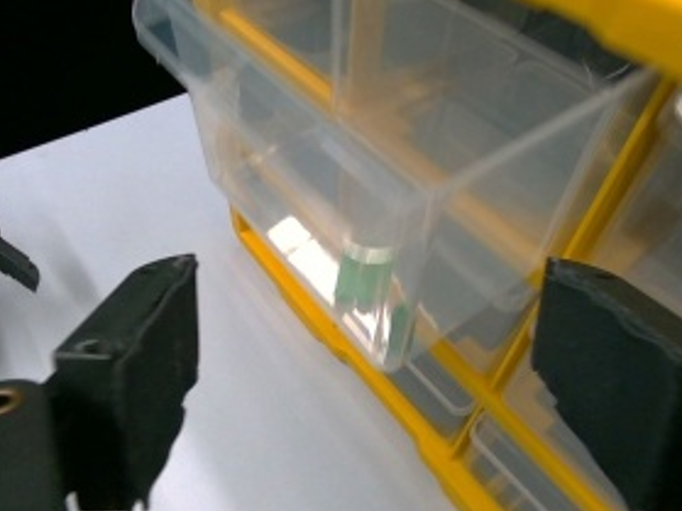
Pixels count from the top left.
Operator: What is the true 3D distance from pixel (218, 399) to pixel (3, 179) in millimeters? Digits only.
Robot: 337
Operator: camera to pixel (218, 399) distance pls
Answer in millimeters. Digits only.
Robot: 383
Operator: Guess how far pixel (512, 174) is from the lens. Answer in millimeters. Digits only.
Robot: 119
Operator: Tell me how far into the scene pixel (3, 179) sits, measured from the camera. Answer in millimeters. Digits only.
Robot: 516
Operator: Work out how far pixel (517, 460) is from pixel (37, 106). Answer in millimeters. Digits only.
Robot: 863
